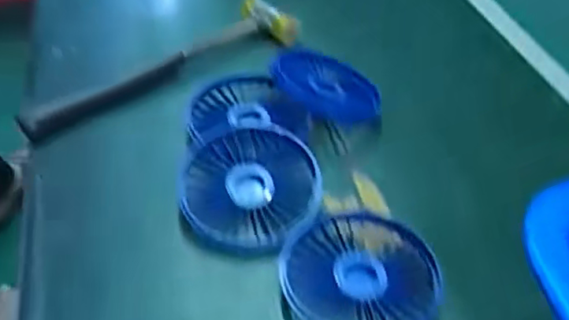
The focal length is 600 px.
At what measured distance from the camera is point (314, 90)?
0.445 metres

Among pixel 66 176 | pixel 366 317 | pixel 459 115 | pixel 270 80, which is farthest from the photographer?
pixel 459 115

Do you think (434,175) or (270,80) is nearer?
(270,80)

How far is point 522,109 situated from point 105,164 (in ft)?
1.090

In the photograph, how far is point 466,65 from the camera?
0.513 metres

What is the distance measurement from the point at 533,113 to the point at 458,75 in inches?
2.70

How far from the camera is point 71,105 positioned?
0.443m

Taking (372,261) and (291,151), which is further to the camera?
(291,151)

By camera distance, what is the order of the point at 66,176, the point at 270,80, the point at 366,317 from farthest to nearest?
the point at 270,80 → the point at 66,176 → the point at 366,317

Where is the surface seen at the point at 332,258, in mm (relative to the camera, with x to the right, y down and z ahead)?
(28, 57, 348)

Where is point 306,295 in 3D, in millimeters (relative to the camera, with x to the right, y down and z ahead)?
(12, 74, 329)

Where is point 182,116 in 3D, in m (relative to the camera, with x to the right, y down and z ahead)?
(-0.074, -0.032, 0.437)

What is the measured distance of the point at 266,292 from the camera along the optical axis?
1.109 feet

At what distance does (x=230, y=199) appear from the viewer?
377 millimetres

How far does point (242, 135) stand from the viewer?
409mm

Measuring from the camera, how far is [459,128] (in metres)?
0.510

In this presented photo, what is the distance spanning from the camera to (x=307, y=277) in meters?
0.338

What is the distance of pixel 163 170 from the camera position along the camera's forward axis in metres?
0.394

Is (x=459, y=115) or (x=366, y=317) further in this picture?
(x=459, y=115)

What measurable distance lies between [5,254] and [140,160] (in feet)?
3.247

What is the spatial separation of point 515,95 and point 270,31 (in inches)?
8.39

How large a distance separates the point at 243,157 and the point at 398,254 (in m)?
0.119

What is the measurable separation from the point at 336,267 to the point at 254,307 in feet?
0.169
